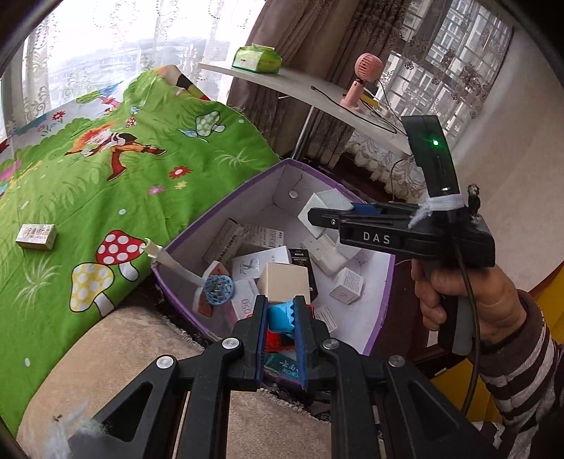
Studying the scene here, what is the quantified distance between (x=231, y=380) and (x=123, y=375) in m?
0.109

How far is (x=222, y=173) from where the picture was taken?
0.304 metres

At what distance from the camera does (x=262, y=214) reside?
42.6 centimetres

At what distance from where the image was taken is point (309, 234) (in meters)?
0.433

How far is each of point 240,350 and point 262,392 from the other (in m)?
0.126

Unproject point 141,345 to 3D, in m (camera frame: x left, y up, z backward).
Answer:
(0.108, -0.080, -0.134)

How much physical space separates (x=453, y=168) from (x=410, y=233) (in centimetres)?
5.7

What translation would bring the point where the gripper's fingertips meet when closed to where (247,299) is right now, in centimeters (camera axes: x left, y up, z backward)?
(3.1, -2.3, -9.2)

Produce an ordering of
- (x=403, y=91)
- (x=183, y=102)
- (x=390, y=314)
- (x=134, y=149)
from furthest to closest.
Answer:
(x=403, y=91) > (x=390, y=314) > (x=183, y=102) > (x=134, y=149)

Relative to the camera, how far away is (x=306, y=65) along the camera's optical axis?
2.849 feet

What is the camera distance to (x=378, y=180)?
154.7cm

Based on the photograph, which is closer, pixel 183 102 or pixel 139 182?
pixel 139 182

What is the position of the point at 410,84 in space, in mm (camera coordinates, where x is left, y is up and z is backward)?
(-1008, 1223, -1088)

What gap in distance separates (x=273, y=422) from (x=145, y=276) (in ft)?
0.603

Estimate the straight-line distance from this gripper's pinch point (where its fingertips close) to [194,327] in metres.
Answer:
0.122

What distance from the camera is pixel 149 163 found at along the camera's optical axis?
0.284 meters

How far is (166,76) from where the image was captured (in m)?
0.330

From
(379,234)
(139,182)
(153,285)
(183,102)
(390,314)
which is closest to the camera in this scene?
(379,234)

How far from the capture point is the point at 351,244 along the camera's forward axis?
15.9 centimetres

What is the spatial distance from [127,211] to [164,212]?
53 mm

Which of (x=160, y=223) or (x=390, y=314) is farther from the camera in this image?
(x=390, y=314)

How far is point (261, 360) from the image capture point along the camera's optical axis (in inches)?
2.92

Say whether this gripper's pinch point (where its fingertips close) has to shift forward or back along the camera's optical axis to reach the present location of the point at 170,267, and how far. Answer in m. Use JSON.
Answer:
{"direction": "forward", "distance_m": 0.069}

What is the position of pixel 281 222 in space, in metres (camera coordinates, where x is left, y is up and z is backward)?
(-0.007, 0.044, -0.431)

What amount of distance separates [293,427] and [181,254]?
0.685ft

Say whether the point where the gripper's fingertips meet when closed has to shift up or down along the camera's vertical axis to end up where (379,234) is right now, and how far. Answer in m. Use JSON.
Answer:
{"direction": "up", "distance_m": 0.042}

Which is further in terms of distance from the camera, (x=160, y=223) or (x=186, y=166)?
(x=186, y=166)
